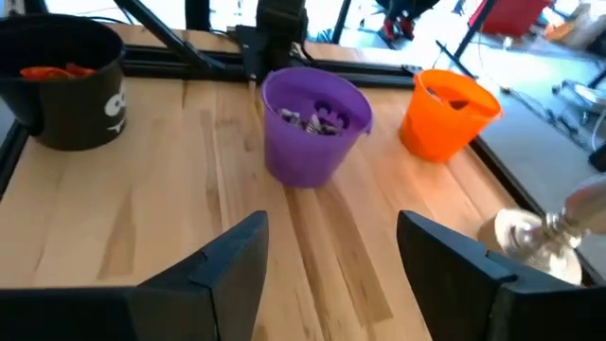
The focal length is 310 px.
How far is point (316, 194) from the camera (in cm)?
44.5
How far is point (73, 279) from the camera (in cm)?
29.9
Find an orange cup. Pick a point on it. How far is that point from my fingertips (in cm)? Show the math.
Where the fingertips would meet: pixel (339, 224), depth ≈ 10.9 cm
Orange cup: pixel (445, 126), depth ≈ 49.5 cm
Forward = object depth − fingertip depth = 49.5 − 10.9 = 38.6 cm
Right of the fingertips ≈ 20.8 cm
Down from the fingertips ≈ -9.1 cm
Total distance = √(forward² + right² + down²) = √(38.6² + 20.8² + (-9.1)²) = 44.8 cm
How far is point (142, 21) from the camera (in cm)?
45.9
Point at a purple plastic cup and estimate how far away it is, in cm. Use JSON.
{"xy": [304, 154], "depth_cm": 38.0}
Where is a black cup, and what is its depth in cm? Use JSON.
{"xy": [70, 110], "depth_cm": 34.7}
